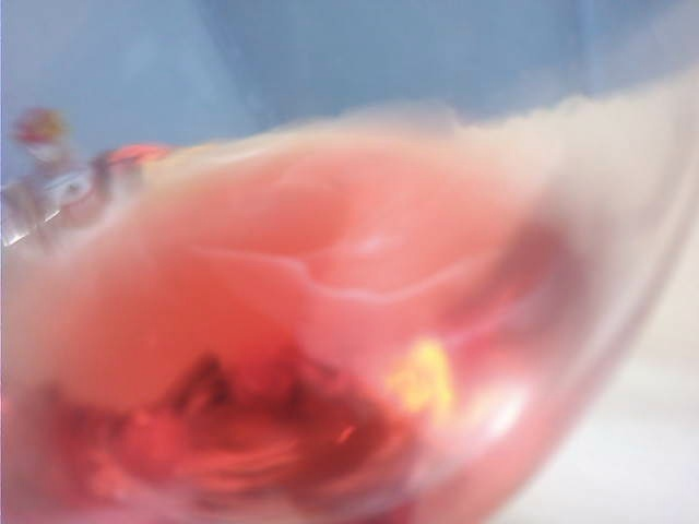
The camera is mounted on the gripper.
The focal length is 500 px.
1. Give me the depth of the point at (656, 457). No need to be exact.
about 0.25 metres
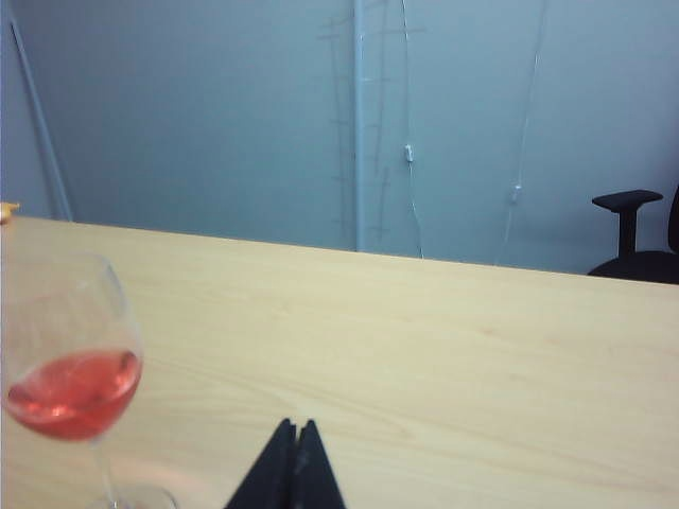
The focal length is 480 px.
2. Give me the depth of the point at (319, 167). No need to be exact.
about 2.20 metres
